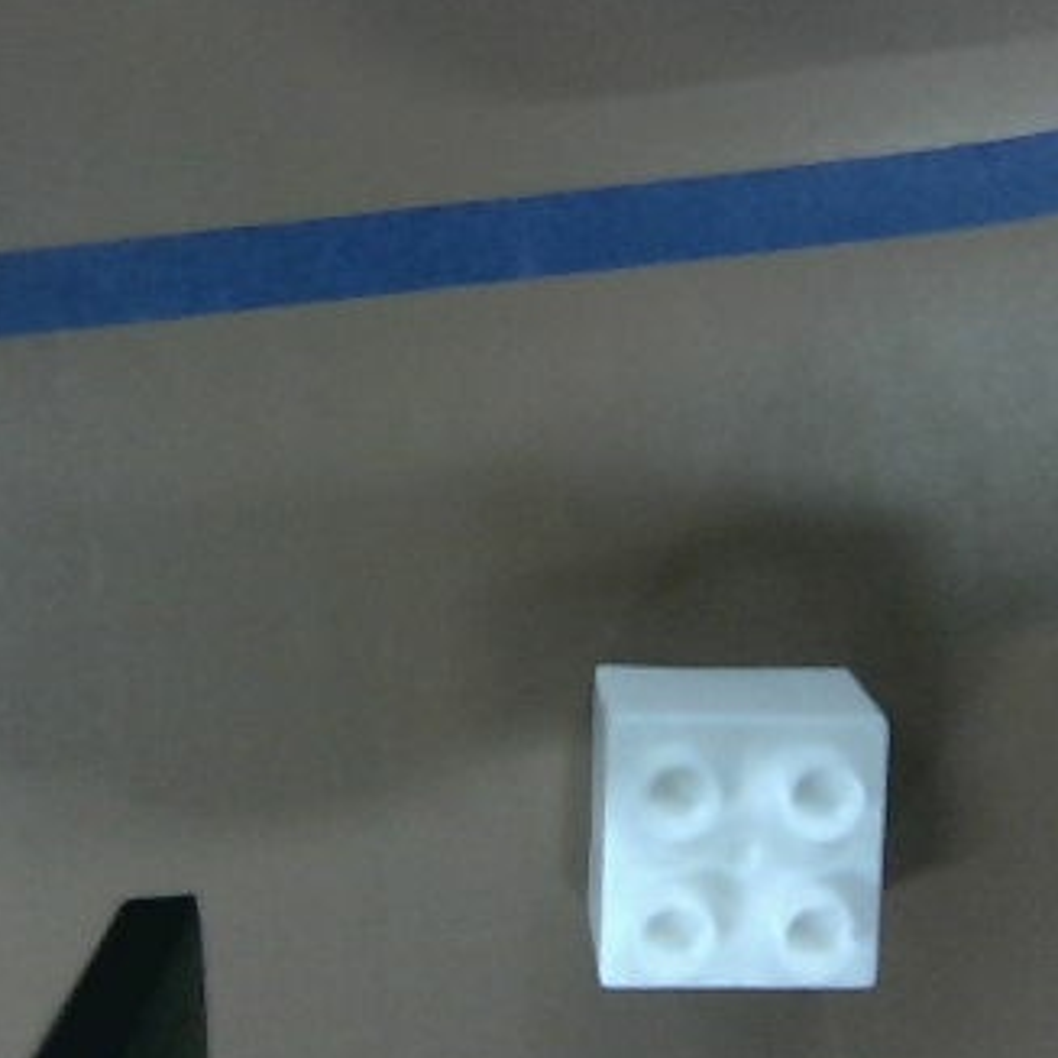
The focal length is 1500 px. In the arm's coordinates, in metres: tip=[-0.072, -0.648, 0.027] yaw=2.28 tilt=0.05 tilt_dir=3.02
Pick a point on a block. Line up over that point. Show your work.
Block: at (742, 778)
Where the gripper would land: (657, 872)
Gap right in the image ≈ 0.010 m
Gap up in the image ≈ 0.010 m
Image right, in the arm's axes = (cos(yaw), sin(yaw)) = (cos(2.28), sin(2.28)) = (-0.651, 0.759)
Image up, in the arm's axes = (-sin(yaw), cos(yaw)) = (-0.759, -0.651)
Move = gap right * image right + gap up * image up = 0.010 * (-0.651, 0.759) + 0.010 * (-0.759, -0.651) = (-0.014, 0.001) m
New position = tip + move = (-0.072, -0.648) + (-0.014, 0.001) = (-0.086, -0.647) m
Length of the move = sqrt((-0.014)^2 + 0.001^2) = 0.014 m
Lined up to begin with (within 0.02 m)? 0.014 < 0.02, so yes
